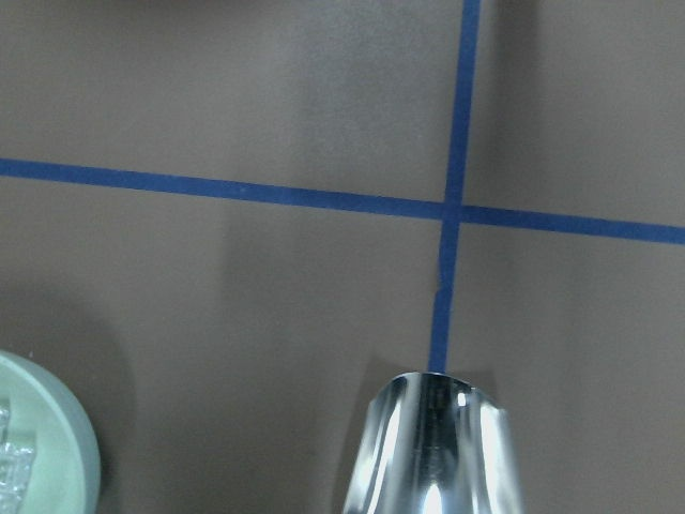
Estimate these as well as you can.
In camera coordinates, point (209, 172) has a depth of 28 cm.
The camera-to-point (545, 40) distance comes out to 29 cm.
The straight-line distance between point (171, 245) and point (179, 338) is 5 cm.
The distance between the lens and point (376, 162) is 28 cm.
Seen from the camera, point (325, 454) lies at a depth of 27 cm.
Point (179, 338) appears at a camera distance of 27 cm.
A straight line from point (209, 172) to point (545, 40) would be 21 cm long.
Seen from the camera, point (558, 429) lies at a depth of 27 cm.
